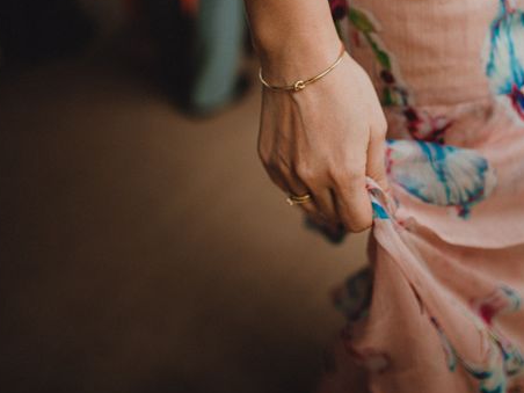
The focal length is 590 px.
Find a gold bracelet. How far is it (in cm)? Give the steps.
Position in the image: (305, 81)
Endpoints: (268, 88), (344, 56)
Apparent size = √((344 - 268)² + (88 - 56)²) = 82 px
Actual size ≈ 5.8 cm
Depth = focal length × actual size / apparent size = 590 × 5.8 / 82 = 41.7 cm
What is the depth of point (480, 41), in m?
0.481
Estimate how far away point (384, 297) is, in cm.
47.3
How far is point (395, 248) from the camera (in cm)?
45.3
